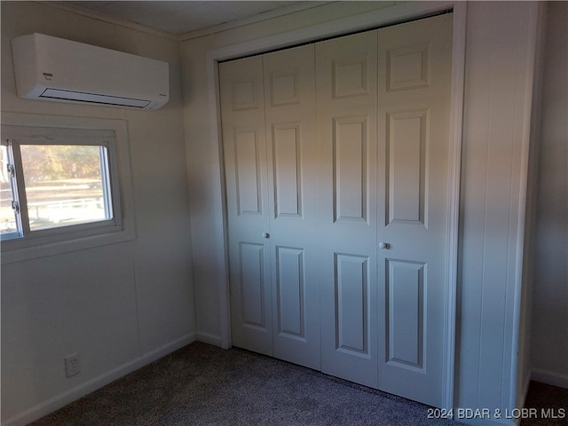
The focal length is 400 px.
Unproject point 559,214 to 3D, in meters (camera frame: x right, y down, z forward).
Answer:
(1.55, 0.01, 2.23)

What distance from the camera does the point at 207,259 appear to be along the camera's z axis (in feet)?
9.57

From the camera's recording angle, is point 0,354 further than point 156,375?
No

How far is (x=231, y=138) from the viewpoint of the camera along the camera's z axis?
8.80ft

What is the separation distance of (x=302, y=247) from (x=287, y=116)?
2.66 ft

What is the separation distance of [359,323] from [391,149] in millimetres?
1022

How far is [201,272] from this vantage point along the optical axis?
2.97m

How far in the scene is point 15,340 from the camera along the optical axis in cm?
203

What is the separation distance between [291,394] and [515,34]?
7.07 feet

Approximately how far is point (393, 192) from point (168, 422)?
5.62 feet

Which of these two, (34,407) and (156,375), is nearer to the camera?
(34,407)

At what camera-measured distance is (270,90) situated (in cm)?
247

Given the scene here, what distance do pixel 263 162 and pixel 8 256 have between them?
4.84 feet

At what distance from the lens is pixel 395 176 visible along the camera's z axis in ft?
6.88

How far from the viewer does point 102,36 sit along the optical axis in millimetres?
2330

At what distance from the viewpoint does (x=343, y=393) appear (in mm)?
2307

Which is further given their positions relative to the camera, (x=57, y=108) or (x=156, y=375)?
(x=156, y=375)

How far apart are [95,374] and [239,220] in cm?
130

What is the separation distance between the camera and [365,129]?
217cm

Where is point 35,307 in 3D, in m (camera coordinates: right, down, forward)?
(-1.32, 0.50, 2.11)

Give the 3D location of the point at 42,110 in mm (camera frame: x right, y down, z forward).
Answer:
(-1269, -538, 2086)
